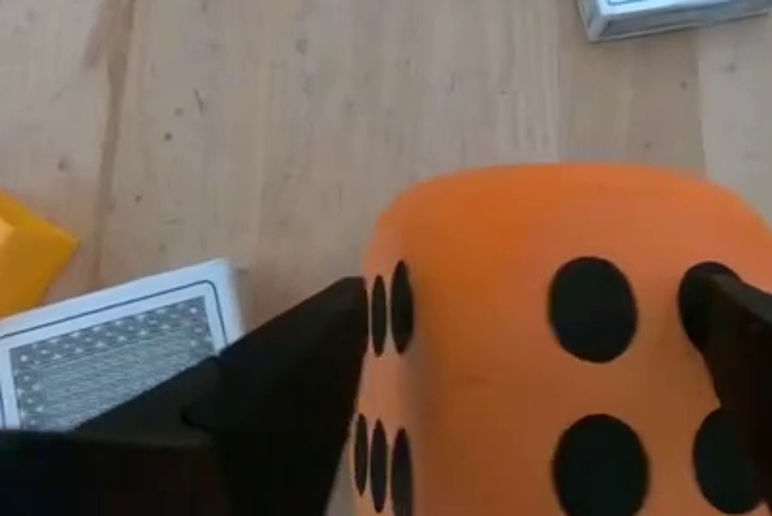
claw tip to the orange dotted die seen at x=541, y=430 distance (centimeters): 2.2
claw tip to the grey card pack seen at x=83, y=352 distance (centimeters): 12.5
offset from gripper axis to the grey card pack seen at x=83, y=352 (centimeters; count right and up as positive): -11.1, -4.0
